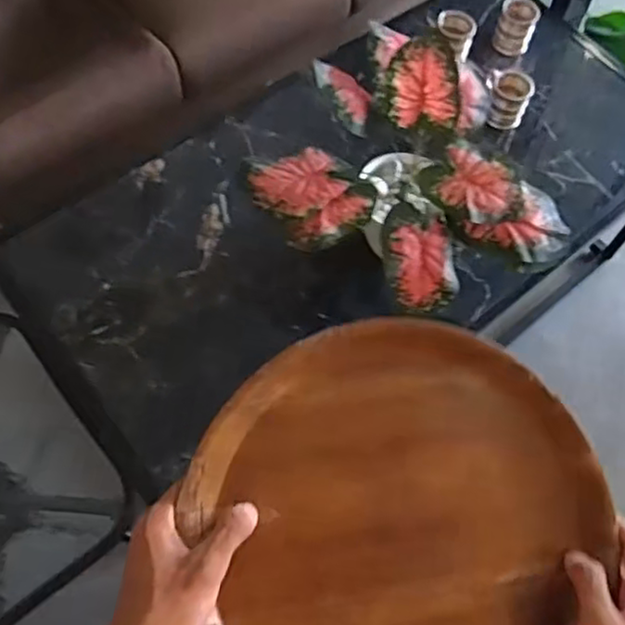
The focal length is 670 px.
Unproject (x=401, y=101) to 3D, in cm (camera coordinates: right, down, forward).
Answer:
(12.4, -29.1, 90.5)

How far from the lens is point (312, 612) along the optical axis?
43.8 cm

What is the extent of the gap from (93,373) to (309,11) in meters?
1.003

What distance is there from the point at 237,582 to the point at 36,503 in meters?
0.797

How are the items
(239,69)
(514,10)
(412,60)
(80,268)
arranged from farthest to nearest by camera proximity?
(239,69), (514,10), (80,268), (412,60)

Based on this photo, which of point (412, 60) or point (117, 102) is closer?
point (412, 60)

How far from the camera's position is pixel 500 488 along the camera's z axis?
0.467m

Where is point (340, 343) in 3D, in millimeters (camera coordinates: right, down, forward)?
(21, 22, 478)

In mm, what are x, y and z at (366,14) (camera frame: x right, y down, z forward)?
(137, -735, 1617)

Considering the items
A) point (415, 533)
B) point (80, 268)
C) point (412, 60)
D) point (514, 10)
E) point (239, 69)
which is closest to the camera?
point (415, 533)

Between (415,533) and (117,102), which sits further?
(117,102)

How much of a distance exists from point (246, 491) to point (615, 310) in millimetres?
1455

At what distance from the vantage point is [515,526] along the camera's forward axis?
464mm

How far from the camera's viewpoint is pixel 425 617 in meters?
0.440

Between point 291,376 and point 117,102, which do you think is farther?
point 117,102

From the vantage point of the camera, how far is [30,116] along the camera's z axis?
1.391 metres

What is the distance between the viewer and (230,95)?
5.040 ft

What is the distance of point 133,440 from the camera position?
102.9cm

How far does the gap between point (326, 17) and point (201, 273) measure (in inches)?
32.73

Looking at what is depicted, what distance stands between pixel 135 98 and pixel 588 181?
955mm

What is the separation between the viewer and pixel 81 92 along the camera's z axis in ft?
4.654

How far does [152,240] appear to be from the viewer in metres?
1.150

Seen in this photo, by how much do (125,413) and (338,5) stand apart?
1.108m
